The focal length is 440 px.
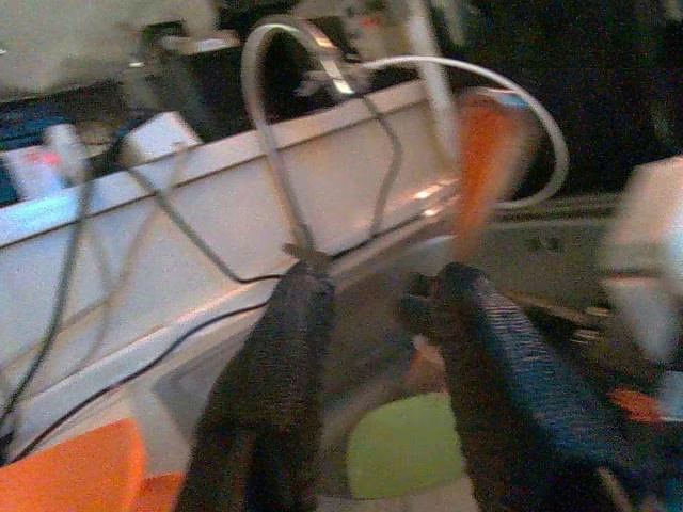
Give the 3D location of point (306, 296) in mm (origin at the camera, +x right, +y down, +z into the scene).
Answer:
(-8, 7, 85)

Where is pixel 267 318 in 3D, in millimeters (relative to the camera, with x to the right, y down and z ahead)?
(-14, 10, 76)

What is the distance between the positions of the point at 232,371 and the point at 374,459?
1.507 ft

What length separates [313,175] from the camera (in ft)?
2.234

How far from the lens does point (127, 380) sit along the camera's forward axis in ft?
1.651

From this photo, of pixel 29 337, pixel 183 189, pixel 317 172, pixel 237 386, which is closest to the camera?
pixel 237 386

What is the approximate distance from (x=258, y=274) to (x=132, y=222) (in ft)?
0.605

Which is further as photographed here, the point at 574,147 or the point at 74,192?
the point at 574,147

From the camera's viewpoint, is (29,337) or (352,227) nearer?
(29,337)

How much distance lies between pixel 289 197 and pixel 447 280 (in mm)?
519

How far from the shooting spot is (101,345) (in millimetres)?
507

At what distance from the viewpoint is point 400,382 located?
61.6 cm

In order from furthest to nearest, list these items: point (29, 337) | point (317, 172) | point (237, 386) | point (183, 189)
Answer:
point (317, 172) > point (183, 189) > point (29, 337) > point (237, 386)

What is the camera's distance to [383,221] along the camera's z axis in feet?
2.495

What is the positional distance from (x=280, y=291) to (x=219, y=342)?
0.473 metres

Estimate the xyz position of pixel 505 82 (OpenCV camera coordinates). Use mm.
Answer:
(220, -244, 586)

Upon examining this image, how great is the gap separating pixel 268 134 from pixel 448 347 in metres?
0.531

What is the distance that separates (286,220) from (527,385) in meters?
0.602

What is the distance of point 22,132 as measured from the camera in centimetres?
49.2

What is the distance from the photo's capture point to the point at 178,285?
555mm

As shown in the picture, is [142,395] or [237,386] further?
[142,395]

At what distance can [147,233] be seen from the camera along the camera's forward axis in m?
0.524

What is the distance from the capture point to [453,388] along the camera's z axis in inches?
3.14
